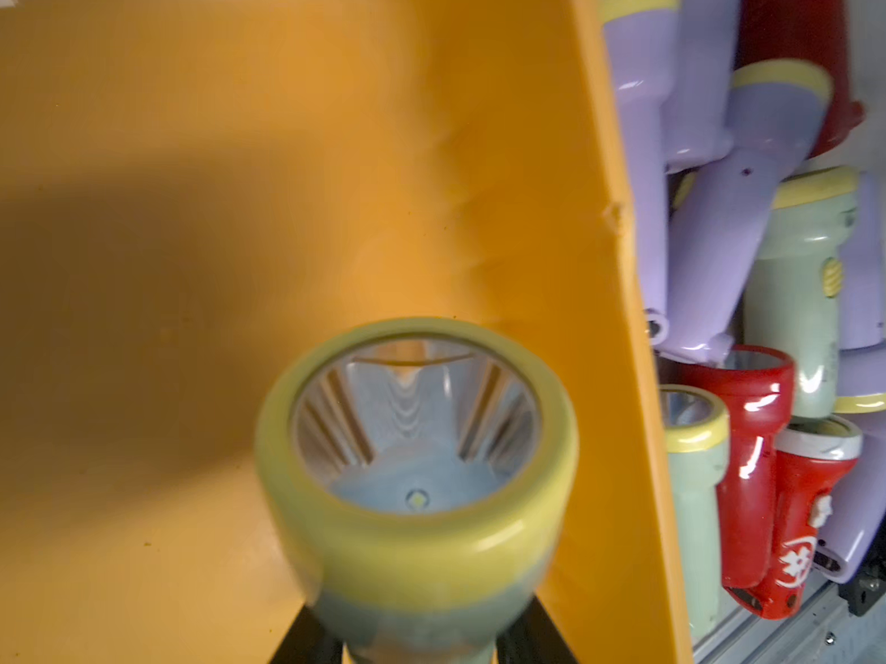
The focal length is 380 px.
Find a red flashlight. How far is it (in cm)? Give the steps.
Location: (819, 445)
Opposite edges: (752, 611), (829, 416)
Size in the image = √((829 − 752)² + (611 − 416)²) = 210 px
Actual size ≈ 11.6 cm
Distance from the camera = focal length × actual size ÷ size in the image = 380 × 11.6 ÷ 210 = 21.0 cm
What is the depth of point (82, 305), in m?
0.12
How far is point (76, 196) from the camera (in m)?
0.11
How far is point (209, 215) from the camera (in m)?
0.13
